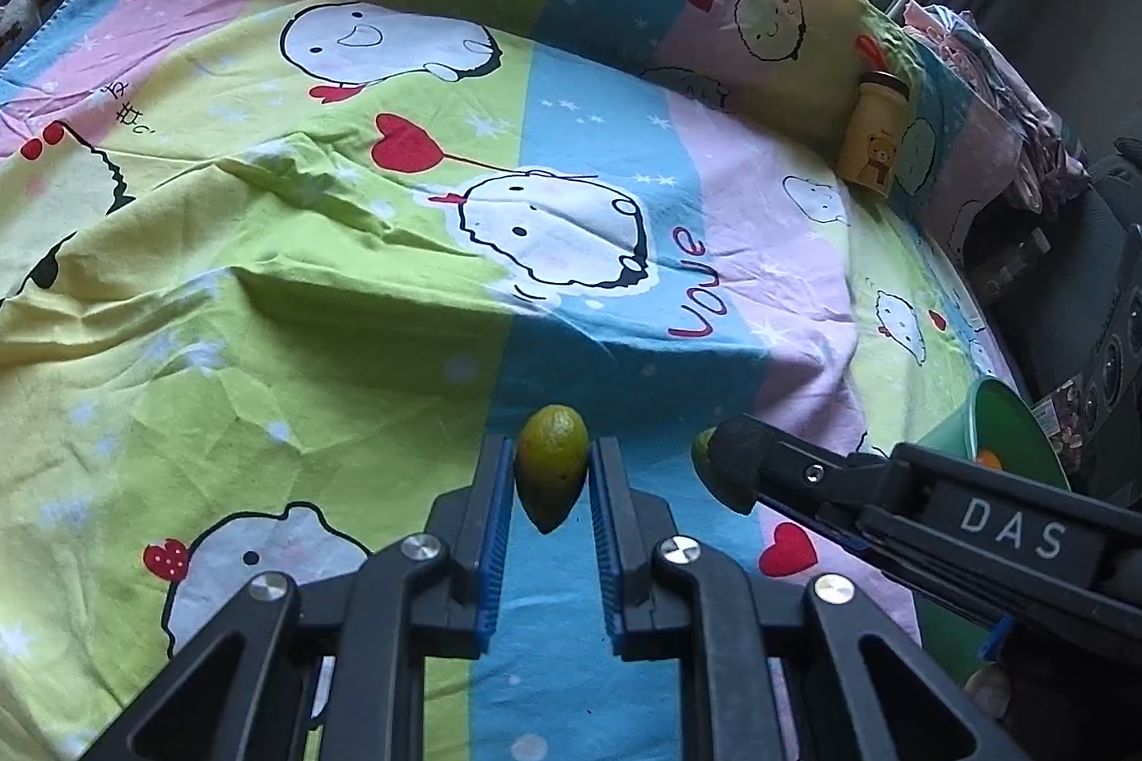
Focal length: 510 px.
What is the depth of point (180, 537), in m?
0.098
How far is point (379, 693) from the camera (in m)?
0.046
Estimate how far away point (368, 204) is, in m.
0.202
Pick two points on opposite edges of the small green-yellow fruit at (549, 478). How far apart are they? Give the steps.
Physical span: about 3.2 cm
Edges: (544, 533), (557, 405)
Span in the image = sqrt((557 - 544)^2 + (533 - 405)^2) = 129 px
